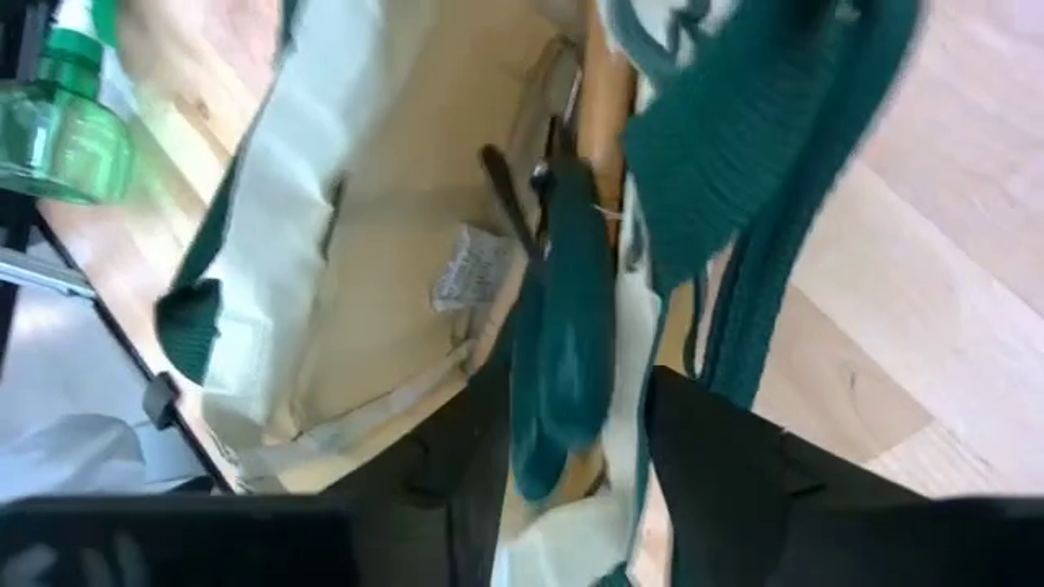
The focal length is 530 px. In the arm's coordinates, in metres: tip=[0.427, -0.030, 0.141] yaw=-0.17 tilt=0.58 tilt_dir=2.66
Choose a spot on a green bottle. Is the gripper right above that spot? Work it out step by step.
Green bottle: at (67, 147)
Going straight down, the gripper lands at: (577, 387)
Offset right in the picture ≈ -0.410 m
Offset up in the picture ≈ 0.071 m
Picture right, in the arm's axes = (cos(yaw), sin(yaw)) = (cos(-0.17), sin(-0.17)) = (0.986, -0.169)
Picture up, in the arm's axes = (-sin(yaw), cos(yaw)) = (0.169, 0.986)
Move = offset right × picture right + offset up × picture up = -0.410 × (0.986, -0.169) + 0.071 × (0.169, 0.986) = (-0.392, 0.139) m
Target = tip + move = (0.427, -0.030) + (-0.392, 0.139) = (0.035, 0.109) m
Length of the move = √((-0.392)² + 0.139²) = 0.416 m
Lined up (within 0.02 m)? 0.416 ≥ 0.02, so no
